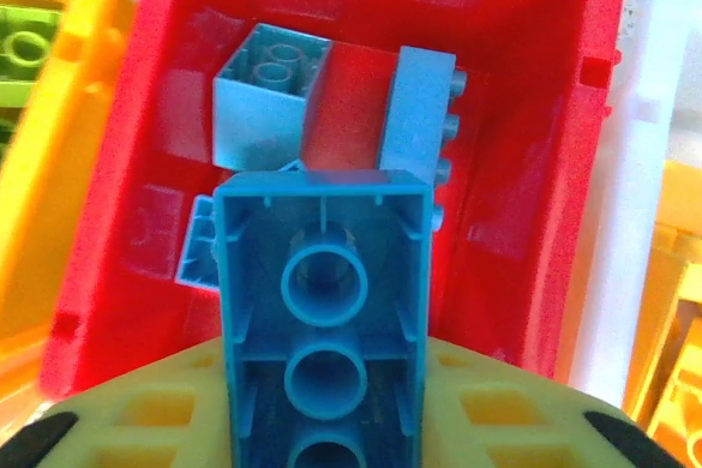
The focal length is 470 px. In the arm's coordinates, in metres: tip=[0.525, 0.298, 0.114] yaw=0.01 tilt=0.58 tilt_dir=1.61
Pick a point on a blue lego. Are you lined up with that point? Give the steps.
Blue lego: at (330, 353)
Spot straight below the gripper: (326, 361)
Error right in the picture ≈ 0.001 m
Error up in the picture ≈ 0.005 m
Picture right, in the arm's axes = (cos(yaw), sin(yaw)) = (cos(0.01), sin(0.01)) = (1.000, 0.010)
Picture up, in the arm's axes = (-sin(yaw), cos(yaw)) = (-0.010, 1.000)
Move = error right × picture right + error up × picture up = 0.001 × (1.000, 0.010) + 0.005 × (-0.010, 1.000) = (0.001, 0.005) m
Target = tip + move = (0.525, 0.298) + (0.001, 0.005) = (0.526, 0.303) m
Distance to move = √(0.001² + 0.005²) = 0.005 m
Lined up (within 0.02 m)? 0.005 < 0.02, so yes
